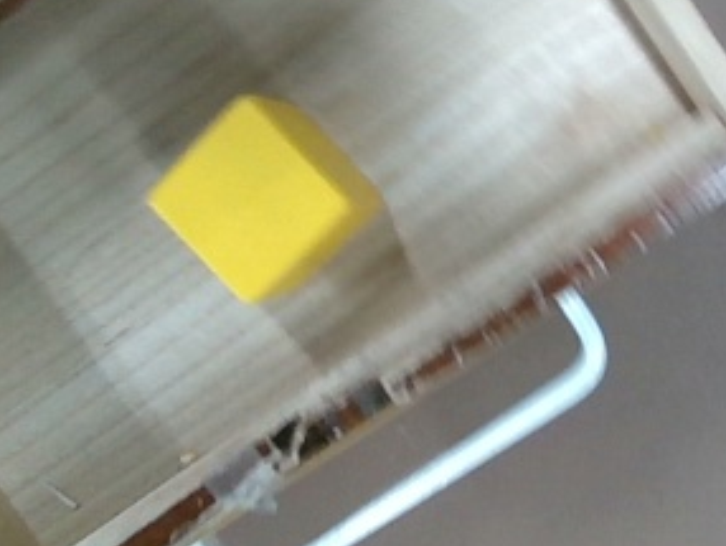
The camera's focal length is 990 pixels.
the block depth from viewpoint	31.7 cm
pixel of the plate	can't see any plate
handle pixel	(x=409, y=486)
